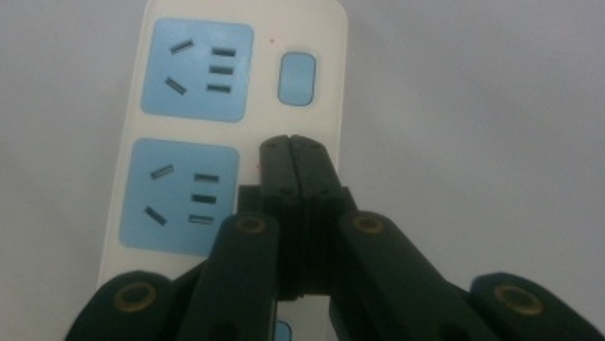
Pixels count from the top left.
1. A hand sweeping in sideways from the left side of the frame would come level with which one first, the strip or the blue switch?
The strip.
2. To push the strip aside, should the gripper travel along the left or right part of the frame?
Left.
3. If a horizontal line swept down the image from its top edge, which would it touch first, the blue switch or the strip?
The blue switch.
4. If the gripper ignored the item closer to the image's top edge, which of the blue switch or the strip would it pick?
The strip.
